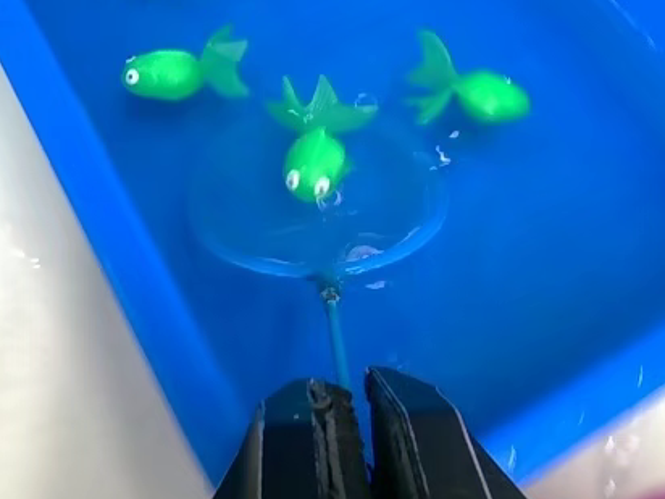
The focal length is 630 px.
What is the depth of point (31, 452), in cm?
17.5
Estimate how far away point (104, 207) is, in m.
0.122
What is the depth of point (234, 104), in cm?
17.7
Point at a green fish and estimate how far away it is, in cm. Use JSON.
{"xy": [491, 99], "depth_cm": 17.9}
